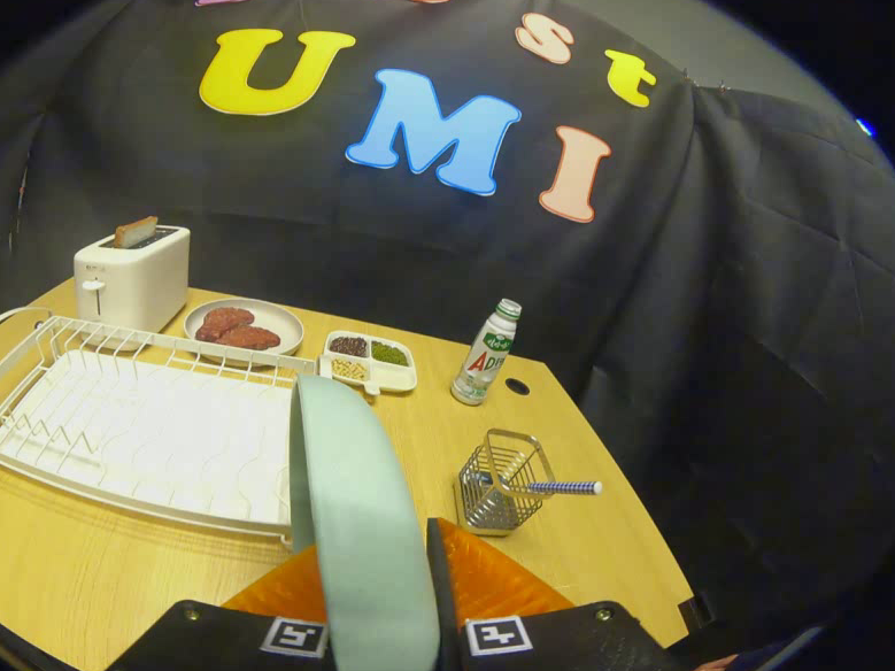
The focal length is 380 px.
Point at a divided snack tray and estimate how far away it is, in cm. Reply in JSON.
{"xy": [370, 361], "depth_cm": 62.6}
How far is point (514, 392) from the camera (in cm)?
71.1
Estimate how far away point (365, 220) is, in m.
0.761
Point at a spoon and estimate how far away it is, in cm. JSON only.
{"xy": [562, 486], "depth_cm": 32.0}
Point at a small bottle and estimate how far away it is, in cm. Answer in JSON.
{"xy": [487, 353], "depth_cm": 56.5}
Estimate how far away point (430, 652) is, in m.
0.062
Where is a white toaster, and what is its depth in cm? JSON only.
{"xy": [132, 278], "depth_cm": 38.3}
